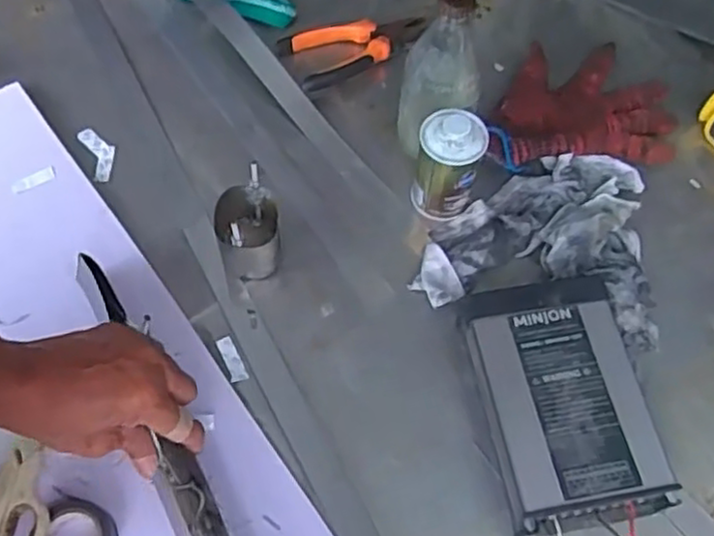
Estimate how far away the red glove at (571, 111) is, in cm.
67.0
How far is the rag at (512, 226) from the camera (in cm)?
61.3
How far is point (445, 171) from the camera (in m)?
0.578
